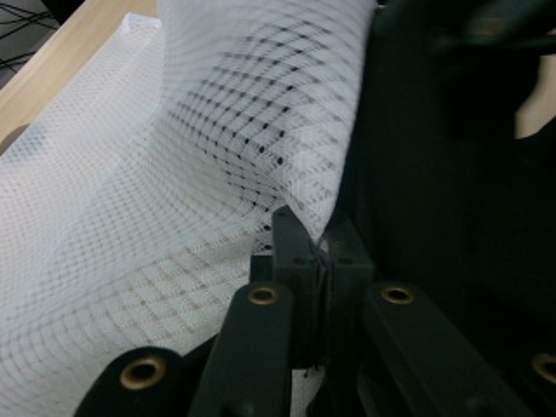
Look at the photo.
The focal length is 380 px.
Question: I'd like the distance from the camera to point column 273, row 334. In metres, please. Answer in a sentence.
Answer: The distance between the lens and point column 273, row 334 is 0.063 metres.

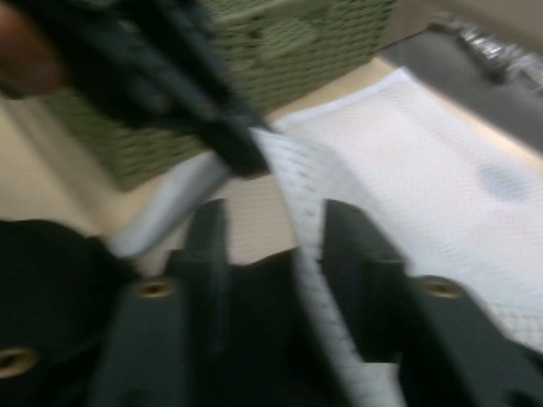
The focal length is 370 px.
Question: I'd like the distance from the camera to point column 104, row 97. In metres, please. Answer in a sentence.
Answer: The distance between the lens and point column 104, row 97 is 0.134 metres.

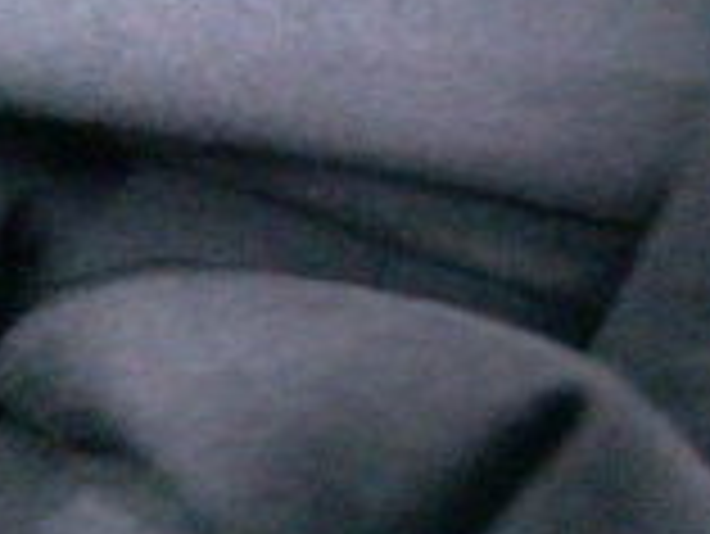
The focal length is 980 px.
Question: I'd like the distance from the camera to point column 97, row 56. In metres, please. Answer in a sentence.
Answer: The distance between the lens and point column 97, row 56 is 0.090 metres.

